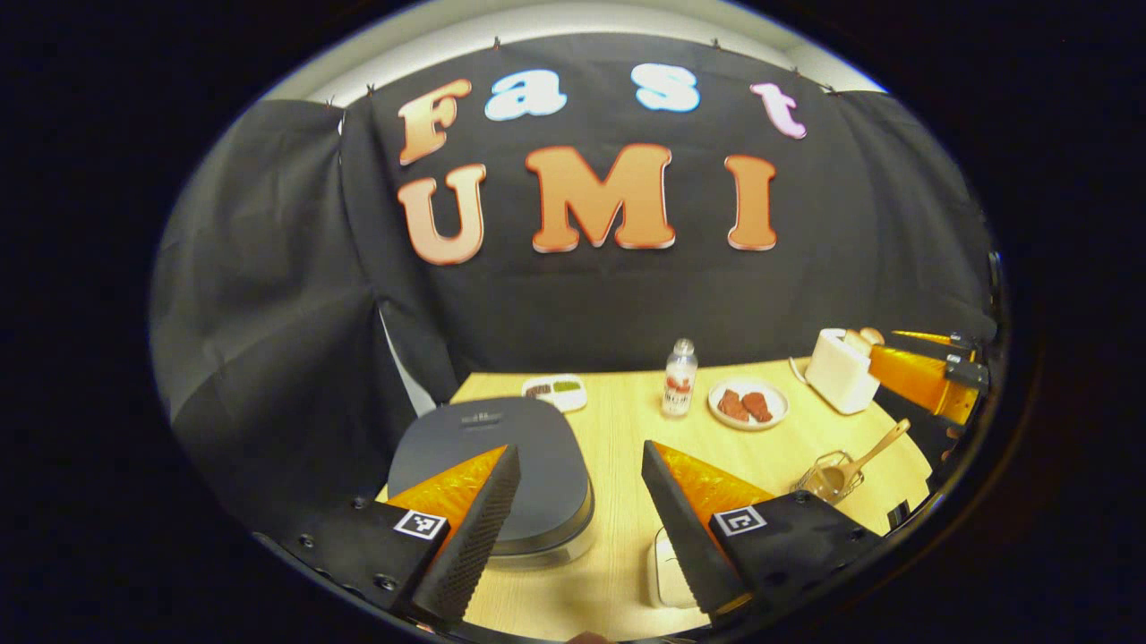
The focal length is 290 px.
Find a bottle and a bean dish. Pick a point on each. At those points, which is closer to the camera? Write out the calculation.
Bottle: at (679, 387), depth ≈ 52.9 cm
Bean dish: at (555, 391), depth ≈ 72.7 cm
Compare the depths: 52.9 < 72.7
Closer: bottle
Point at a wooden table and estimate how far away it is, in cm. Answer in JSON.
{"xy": [618, 447], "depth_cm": 51.2}
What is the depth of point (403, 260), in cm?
88.2
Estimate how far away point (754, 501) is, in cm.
6.9
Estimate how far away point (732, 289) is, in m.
0.656
